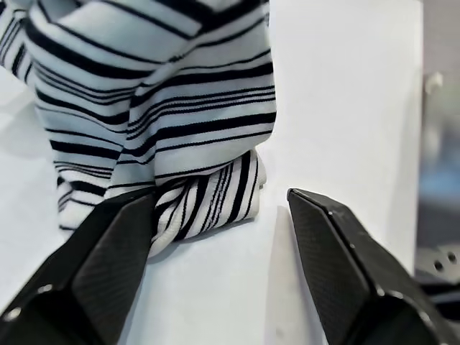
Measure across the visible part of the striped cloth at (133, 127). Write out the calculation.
Real size: about 8.9 cm
Endpoints: (44, 127), (272, 127)
Apparent size = 272 - 44 = 228 px
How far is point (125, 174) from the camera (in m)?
0.09
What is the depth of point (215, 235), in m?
0.10
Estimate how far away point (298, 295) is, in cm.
9.8
